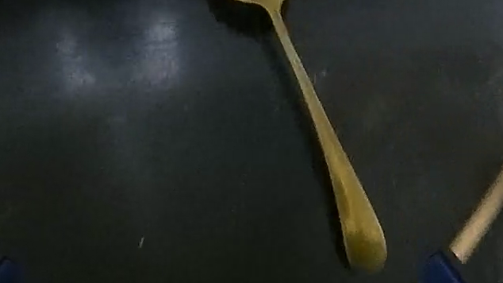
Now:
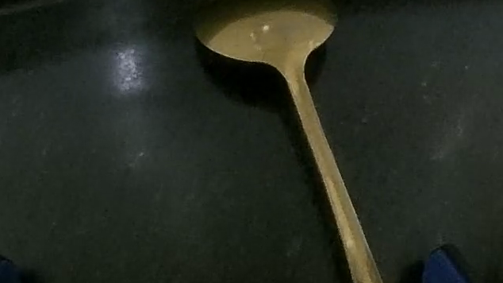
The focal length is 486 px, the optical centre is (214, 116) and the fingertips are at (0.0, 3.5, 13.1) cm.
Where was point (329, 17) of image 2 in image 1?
out of view
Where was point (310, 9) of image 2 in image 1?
out of view
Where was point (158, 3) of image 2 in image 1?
out of view
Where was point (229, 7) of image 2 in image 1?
out of view
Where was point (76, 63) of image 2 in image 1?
[118, 9]
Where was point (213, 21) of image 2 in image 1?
out of view
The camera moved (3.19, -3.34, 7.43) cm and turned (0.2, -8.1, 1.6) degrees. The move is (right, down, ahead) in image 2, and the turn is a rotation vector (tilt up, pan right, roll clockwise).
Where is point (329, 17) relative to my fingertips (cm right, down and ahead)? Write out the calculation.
In image 1: out of view, so can't triangulate
Depth ≈ 13.7 cm
Right of the camera ≈ 3.4 cm
Down from the camera ≈ -2.9 cm
From the fingertips = (right, down, depth) − fingertips = (3.4, -2.9, 13.7) − (0.0, 3.5, 13.1) = (3.4, -6.4, 0.6) cm
Is that point where the fingertips would close? no
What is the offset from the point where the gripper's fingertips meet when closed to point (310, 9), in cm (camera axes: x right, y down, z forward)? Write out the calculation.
In image 1: out of view, so can't triangulate
Depth ≈ 13.8 cm
Right of the camera = (x − centre x) × depth ÷ focal length = (310 − 214) × 13.8 ÷ 486 = 2.7 cm
Down from the camera = (y − centre y) × depth ÷ focal length = (9 − 116) × 13.8 ÷ 486 = -3.0 cm
From the fingertips = (right, down, depth) − fingertips = (2.7, -3.0, 13.8) − (0.0, 3.5, 13.1) = (2.7, -6.5, 0.7) cm
Is that point where the fingertips would close? no
